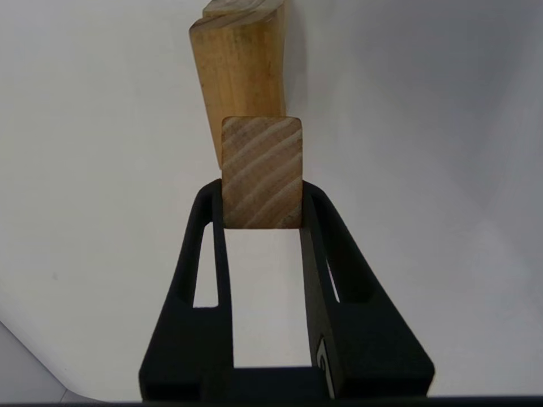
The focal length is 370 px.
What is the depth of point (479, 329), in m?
0.258
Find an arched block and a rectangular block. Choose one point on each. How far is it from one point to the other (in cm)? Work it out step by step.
Arched block: at (239, 68), depth: about 12.5 cm
Rectangular block: at (261, 169), depth: about 11.0 cm
Offset across the image: about 3.7 cm
Depth offset = 12.5 - 11.0 = 1.5 cm
Distance = sqrt(offset across the image^2 + depth offset^2) = sqrt(3.7^2 + 1.5^2) = 4.0 cm
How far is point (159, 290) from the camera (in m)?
0.329
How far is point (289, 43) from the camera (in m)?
0.160
